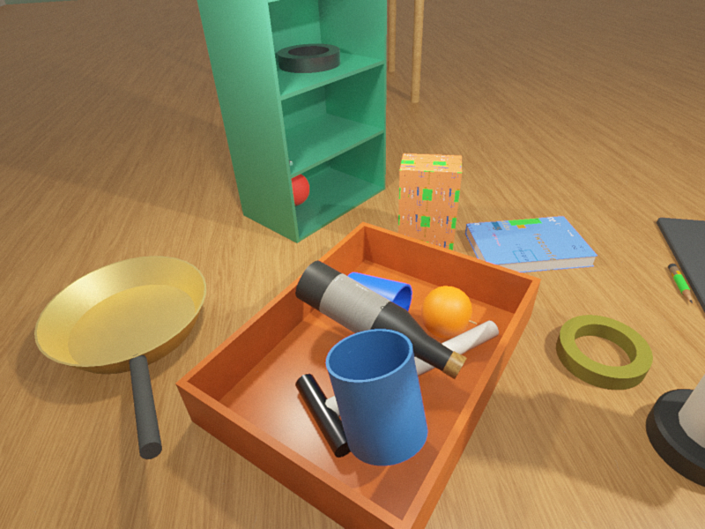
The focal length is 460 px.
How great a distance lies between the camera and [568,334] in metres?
0.627

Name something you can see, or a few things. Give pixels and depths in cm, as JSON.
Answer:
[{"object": "marker", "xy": [680, 281], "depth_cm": 72.4}, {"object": "box", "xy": [429, 197], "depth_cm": 76.2}, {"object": "mug", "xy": [380, 402], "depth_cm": 43.4}]

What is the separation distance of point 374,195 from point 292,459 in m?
0.664

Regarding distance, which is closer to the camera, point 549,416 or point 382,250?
point 549,416

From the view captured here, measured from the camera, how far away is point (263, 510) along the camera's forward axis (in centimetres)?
48.0

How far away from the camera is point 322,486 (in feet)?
1.427

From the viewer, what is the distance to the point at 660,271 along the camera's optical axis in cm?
76.2

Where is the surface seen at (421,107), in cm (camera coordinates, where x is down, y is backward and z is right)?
(-50.0, -144.7, 22.0)

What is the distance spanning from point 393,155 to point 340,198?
261 millimetres

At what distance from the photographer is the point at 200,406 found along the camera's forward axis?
0.517 m

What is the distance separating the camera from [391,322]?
0.558 metres

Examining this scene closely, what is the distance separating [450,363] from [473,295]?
0.202m

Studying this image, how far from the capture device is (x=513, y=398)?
57.7cm

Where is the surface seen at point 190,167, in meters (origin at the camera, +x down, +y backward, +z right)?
(-0.248, -1.160, -0.412)

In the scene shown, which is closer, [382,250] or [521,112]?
[382,250]

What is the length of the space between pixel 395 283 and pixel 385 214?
324 mm

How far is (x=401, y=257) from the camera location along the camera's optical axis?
2.502 ft

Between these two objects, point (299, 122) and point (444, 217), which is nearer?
point (444, 217)
